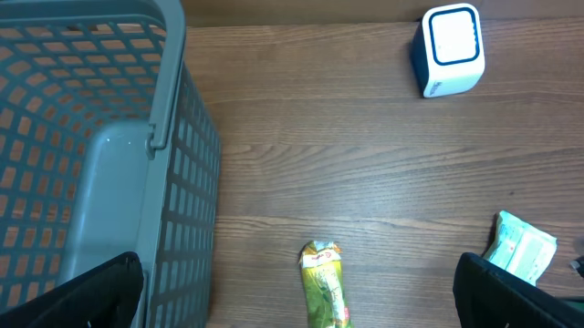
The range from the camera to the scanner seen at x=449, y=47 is 46.6 centimetres.
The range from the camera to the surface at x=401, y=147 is 50.0 centimetres.
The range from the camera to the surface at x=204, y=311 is 41.6 centimetres.
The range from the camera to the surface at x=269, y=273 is 45.9 centimetres.
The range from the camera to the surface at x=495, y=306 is 7.4 centimetres.
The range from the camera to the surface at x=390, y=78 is 53.9 centimetres.
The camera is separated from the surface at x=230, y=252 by 47.2 centimetres.
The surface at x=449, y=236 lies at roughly 45.4 centimetres from the camera.
